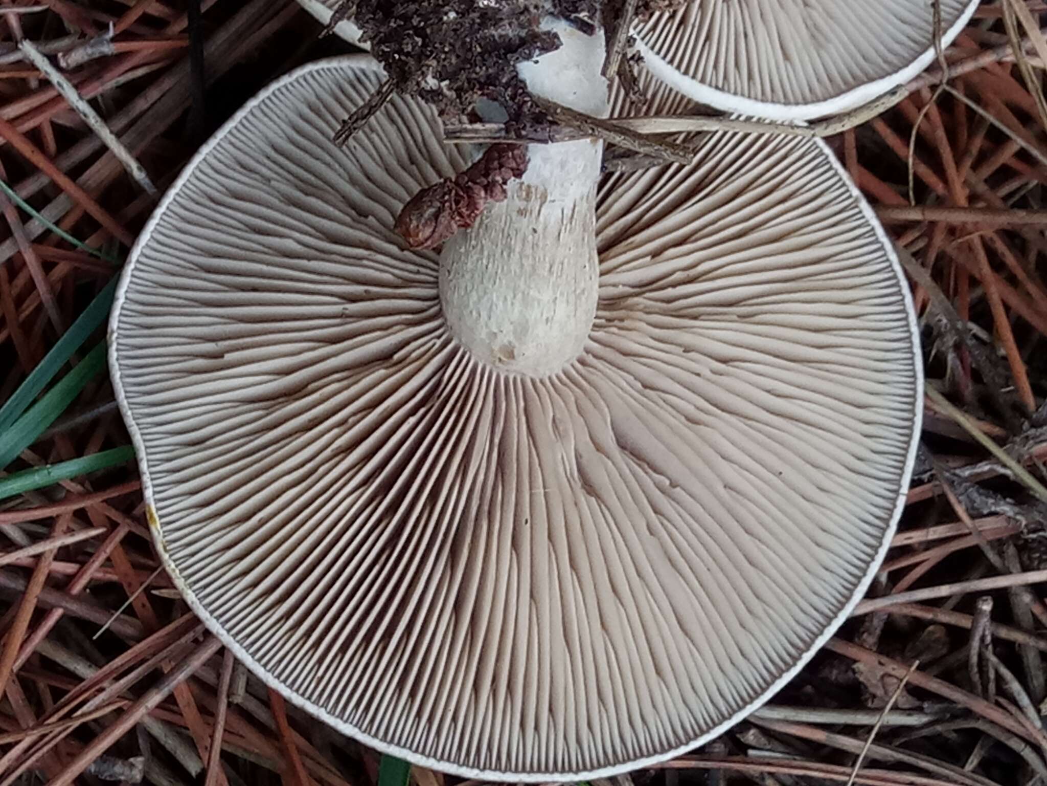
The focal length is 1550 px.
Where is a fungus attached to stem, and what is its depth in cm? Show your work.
Pixel: (518, 427)
Edges: (110, 364), (902, 489)
Span in pixels = √((902 − 110)² + (489 − 364)²) = 802 px
True span ≈ 8.2 cm
Depth = focal length × true span ÷ span in pixels = 1550 × 8.2 ÷ 802 = 15.8 cm
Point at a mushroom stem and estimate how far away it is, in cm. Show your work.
Pixel: (534, 234)
Edges: (503, 369), (584, 36)
Span in pixels = √((584 − 503)² + (369 − 36)²) = 343 px
True span ≈ 3.3 cm
Depth = focal length × true span ÷ span in pixels = 1550 × 3.3 ÷ 343 = 14.9 cm
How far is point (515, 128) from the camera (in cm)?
13.6
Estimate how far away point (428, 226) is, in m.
0.141
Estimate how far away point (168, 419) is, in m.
0.161
